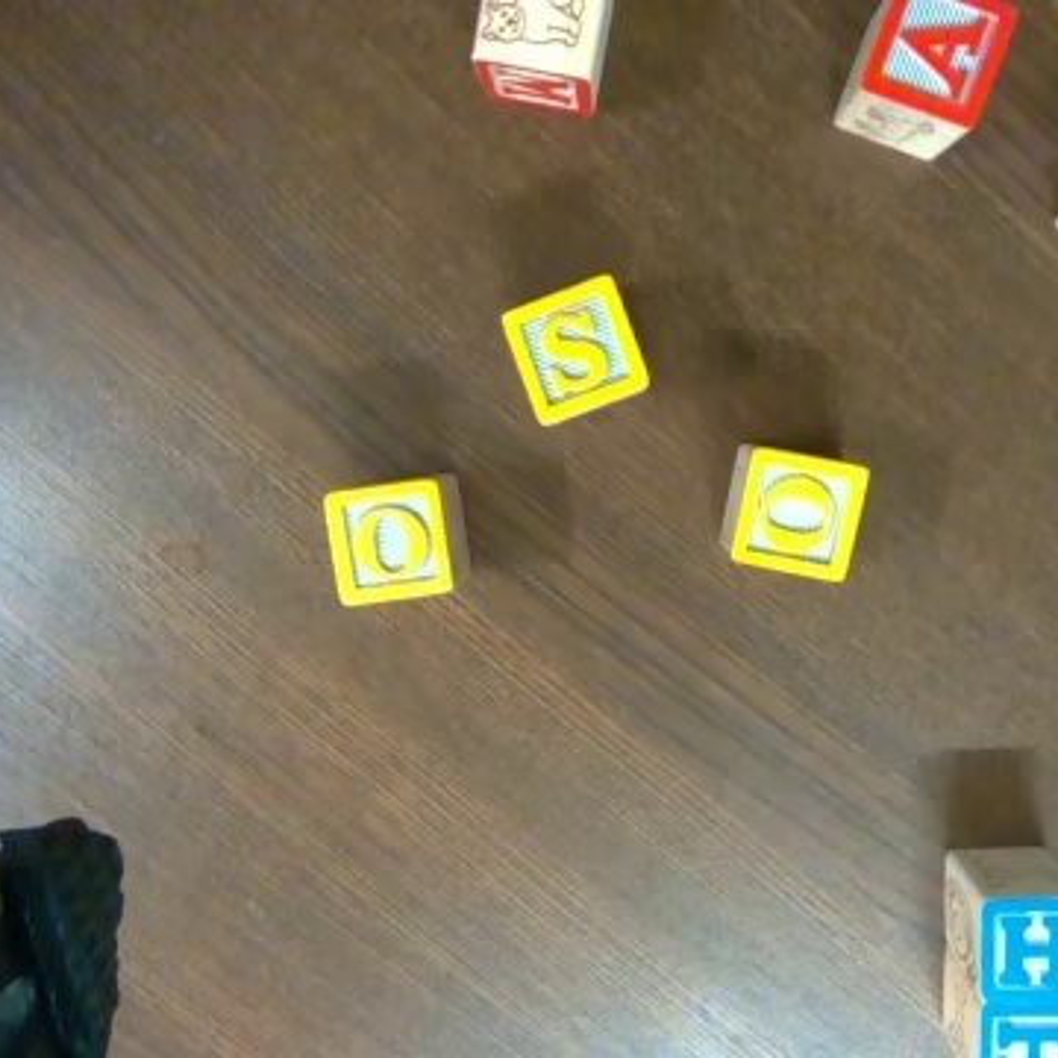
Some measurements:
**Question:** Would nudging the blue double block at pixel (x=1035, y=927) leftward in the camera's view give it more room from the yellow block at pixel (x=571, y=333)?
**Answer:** no

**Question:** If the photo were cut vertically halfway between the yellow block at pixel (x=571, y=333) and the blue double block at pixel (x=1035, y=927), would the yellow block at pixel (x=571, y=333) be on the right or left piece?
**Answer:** left

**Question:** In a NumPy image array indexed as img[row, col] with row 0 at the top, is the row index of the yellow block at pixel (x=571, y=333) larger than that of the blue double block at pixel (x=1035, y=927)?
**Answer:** no

